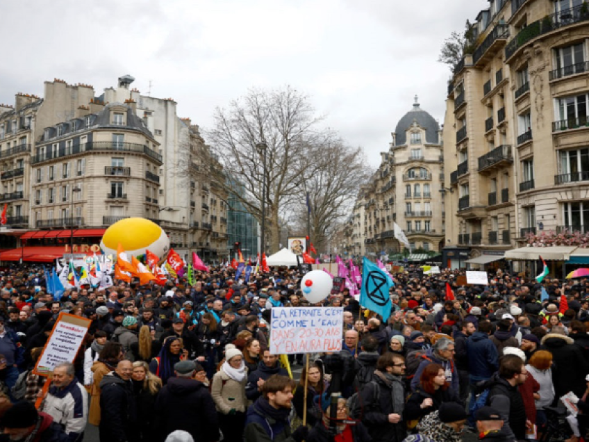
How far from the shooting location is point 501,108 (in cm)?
2975

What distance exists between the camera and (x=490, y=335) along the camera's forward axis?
24.3 ft

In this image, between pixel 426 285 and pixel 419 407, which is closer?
pixel 419 407

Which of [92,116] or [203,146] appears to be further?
[92,116]

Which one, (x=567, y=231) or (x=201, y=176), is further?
(x=201, y=176)

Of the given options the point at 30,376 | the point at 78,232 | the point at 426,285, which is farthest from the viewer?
the point at 78,232

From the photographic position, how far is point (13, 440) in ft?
11.1

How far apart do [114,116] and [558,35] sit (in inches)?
1453

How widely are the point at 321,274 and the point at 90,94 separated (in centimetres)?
5056

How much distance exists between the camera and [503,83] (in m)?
28.8

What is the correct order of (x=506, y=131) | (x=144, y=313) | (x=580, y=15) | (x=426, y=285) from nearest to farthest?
(x=144, y=313) → (x=426, y=285) → (x=580, y=15) → (x=506, y=131)

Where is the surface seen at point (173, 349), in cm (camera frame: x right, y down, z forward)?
(-152, 161, 580)

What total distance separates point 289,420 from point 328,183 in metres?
35.0

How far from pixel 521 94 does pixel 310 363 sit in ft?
87.2

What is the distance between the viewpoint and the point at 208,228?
58875 millimetres

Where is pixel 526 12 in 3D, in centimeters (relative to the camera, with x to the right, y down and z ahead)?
(1296, -1168, 2580)

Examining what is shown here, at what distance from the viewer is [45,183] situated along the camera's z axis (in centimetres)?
4712

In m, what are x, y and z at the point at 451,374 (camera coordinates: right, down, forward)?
(1.87, 1.83, 5.47)

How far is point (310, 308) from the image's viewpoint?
16.4 ft

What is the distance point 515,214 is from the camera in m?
27.5

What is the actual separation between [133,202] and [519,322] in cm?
4141

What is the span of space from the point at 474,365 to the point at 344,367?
262cm

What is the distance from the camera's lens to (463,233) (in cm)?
3747
